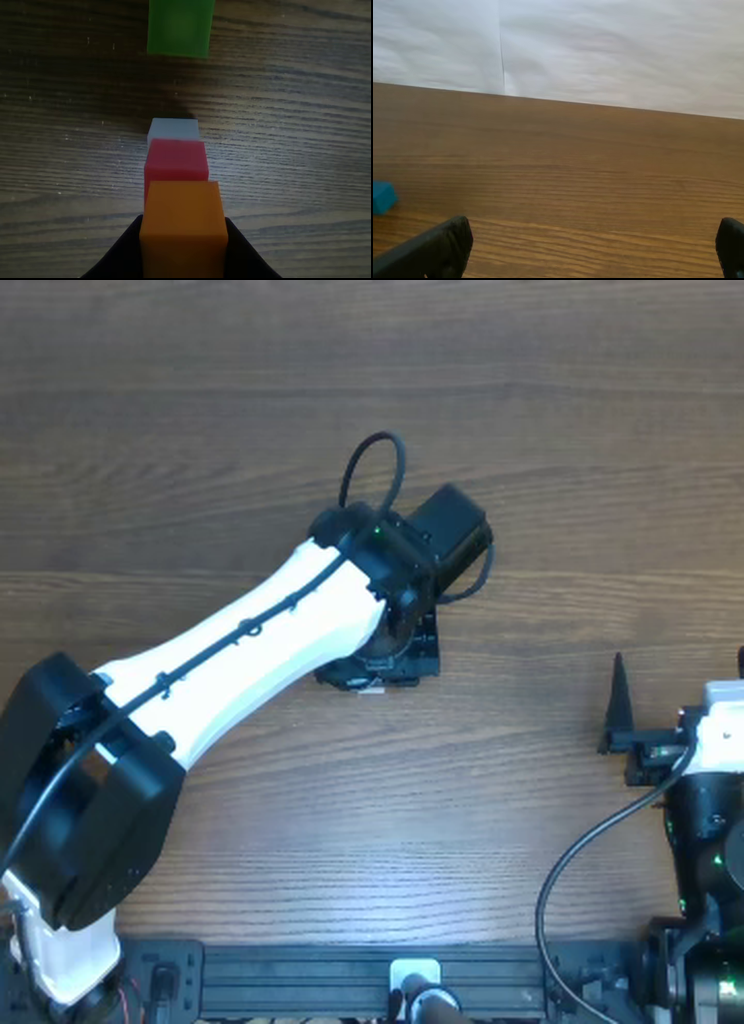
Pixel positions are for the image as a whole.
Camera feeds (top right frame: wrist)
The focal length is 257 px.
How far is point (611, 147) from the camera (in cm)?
47.6
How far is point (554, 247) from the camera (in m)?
0.28
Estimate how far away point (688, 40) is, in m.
0.55
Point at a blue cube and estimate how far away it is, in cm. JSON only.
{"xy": [375, 196], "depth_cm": 29.1}
